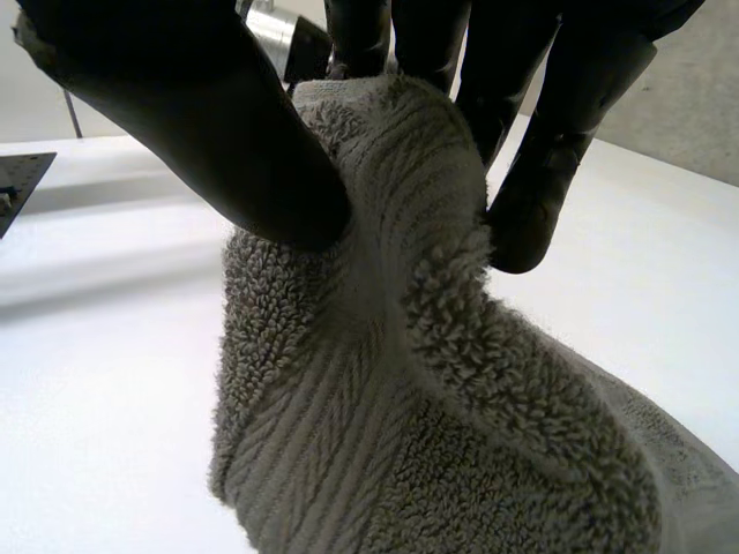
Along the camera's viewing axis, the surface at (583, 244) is 50.8 centimeters out.
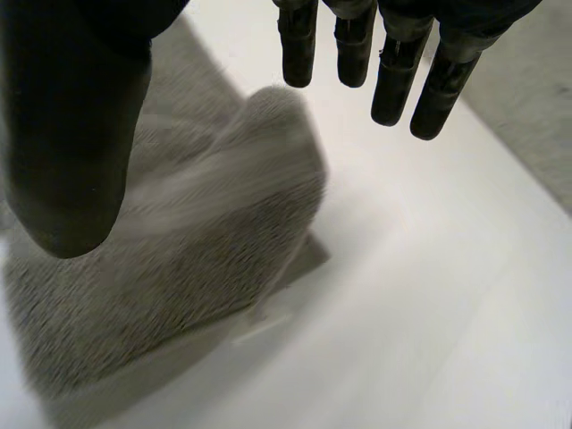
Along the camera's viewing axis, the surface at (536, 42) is 50.9 centimeters out.
